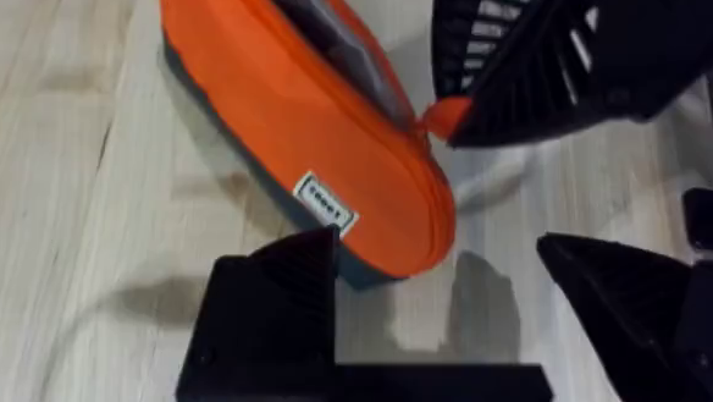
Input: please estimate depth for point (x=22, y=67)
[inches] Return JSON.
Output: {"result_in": 10.9}
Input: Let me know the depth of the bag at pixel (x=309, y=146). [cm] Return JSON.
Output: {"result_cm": 22.2}
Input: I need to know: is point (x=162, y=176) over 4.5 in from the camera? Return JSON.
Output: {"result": true}
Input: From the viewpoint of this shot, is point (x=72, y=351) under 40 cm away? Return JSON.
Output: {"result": true}
